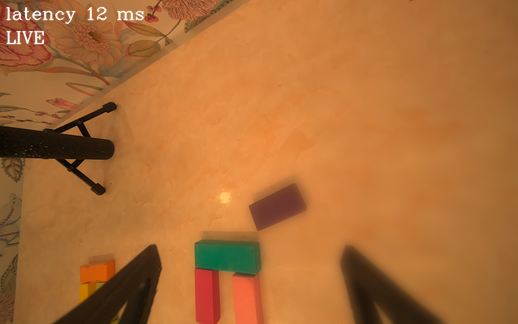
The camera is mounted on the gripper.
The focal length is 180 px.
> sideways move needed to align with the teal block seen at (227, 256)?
left: 0.033 meters
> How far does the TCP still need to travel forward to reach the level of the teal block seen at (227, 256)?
0.084 meters
